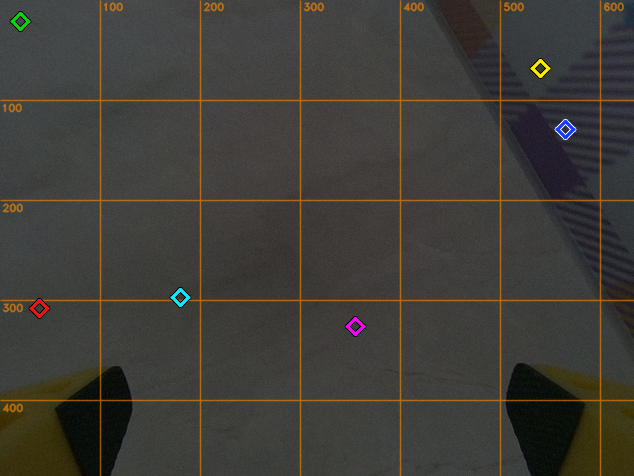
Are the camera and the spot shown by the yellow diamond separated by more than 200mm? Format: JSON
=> {"estimate": true}
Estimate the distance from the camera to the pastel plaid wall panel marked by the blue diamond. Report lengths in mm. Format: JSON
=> {"estimate_mm": 334}
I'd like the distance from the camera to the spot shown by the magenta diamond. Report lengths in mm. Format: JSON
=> {"estimate_mm": 226}
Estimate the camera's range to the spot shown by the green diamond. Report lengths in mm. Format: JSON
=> {"estimate_mm": 259}
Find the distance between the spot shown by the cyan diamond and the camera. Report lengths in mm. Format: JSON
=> {"estimate_mm": 212}
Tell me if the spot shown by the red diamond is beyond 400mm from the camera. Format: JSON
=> {"estimate": false}
